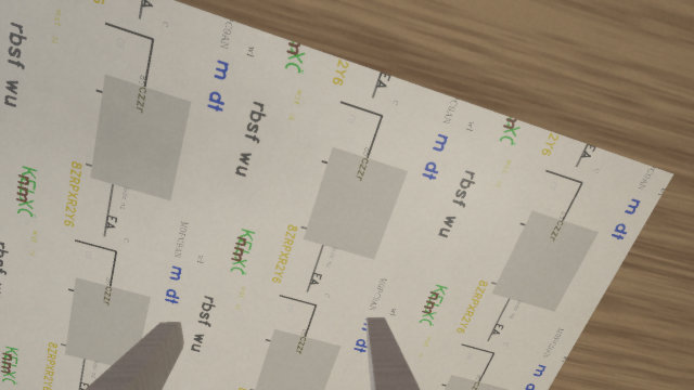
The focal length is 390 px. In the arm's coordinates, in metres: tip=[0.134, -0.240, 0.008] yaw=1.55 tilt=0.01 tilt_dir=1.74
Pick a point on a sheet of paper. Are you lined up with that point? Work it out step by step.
Sheet of paper: at (282, 211)
Spot straight below the gripper: (300, 225)
Gap right in the image ≈ -0.008 m
Gap up in the image ≈ 0.006 m
Image right, in the arm's axes = (cos(yaw), sin(yaw)) = (cos(1.55), sin(1.55)) = (0.021, 1.000)
Image up, in the arm's axes = (-sin(yaw), cos(yaw)) = (-1.000, 0.021)
Move = gap right × image right + gap up × image up = -0.008 × (0.021, 1.000) + 0.006 × (-1.000, 0.021) = (-0.006, -0.008) m
Goal = tip + move = (0.134, -0.240) + (-0.006, -0.008) = (0.128, -0.248) m
Distance to move = √((-0.006)² + (-0.008)²) = 0.010 m
Lined up (within 0.02 m)? 0.010 < 0.02, so yes
